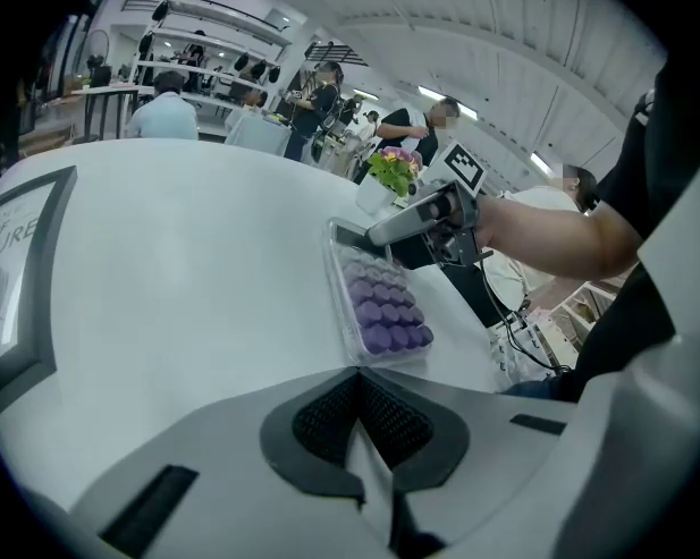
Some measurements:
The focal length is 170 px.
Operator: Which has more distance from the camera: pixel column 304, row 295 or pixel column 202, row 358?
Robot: Pixel column 304, row 295
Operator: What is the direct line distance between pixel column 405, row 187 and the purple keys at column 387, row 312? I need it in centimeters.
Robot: 25.6 cm
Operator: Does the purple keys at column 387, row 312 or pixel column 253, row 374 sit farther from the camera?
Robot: The purple keys at column 387, row 312
